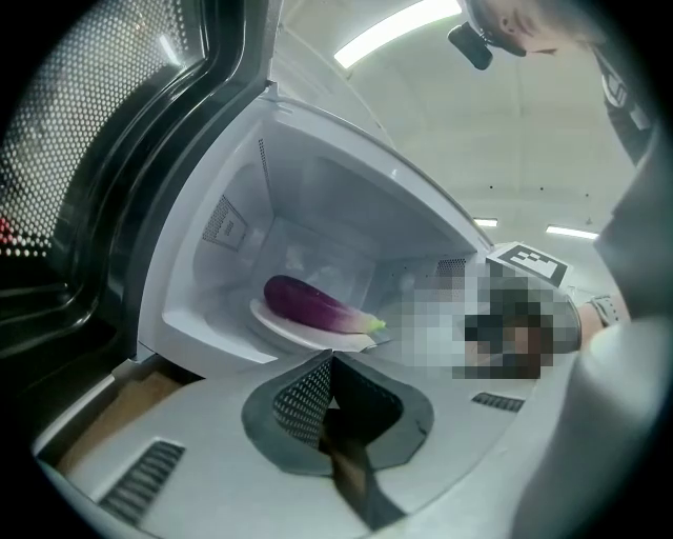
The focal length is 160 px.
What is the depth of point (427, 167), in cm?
260.0
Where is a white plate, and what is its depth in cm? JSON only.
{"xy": [309, 337], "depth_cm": 14.8}
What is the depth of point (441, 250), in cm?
20.6
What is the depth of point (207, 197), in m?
0.09
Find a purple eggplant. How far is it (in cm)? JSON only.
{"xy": [290, 298], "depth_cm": 15.6}
